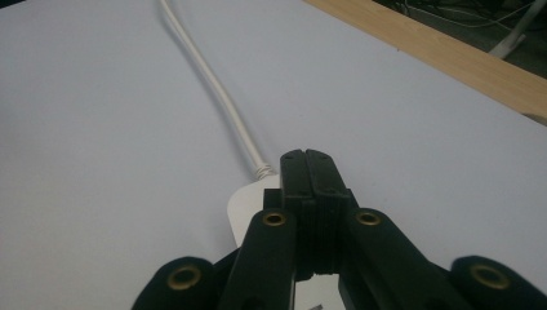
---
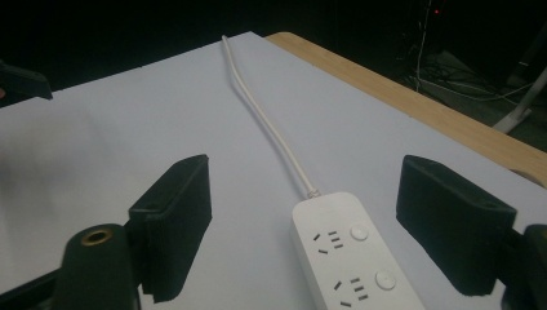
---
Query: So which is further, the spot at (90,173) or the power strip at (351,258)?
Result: The spot at (90,173)
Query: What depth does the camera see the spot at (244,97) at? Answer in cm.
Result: 44.0 cm
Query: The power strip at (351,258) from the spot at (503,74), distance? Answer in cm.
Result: 184.6 cm
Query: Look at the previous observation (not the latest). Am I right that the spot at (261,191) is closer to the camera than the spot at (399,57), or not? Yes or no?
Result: Yes
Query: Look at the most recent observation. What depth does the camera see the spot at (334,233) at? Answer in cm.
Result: 24.1 cm
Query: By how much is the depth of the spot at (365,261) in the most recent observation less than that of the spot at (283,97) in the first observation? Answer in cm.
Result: 4.5 cm
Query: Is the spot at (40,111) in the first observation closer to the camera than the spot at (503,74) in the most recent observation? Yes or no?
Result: Yes
